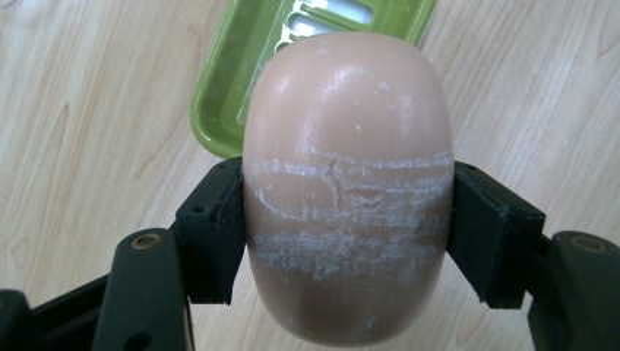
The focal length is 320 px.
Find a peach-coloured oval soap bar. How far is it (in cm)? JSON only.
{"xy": [350, 163], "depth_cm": 6.6}
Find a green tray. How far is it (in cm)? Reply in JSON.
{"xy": [263, 25], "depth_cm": 17.1}
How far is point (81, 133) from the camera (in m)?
0.19
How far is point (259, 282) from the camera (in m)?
0.08
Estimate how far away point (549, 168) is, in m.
0.18
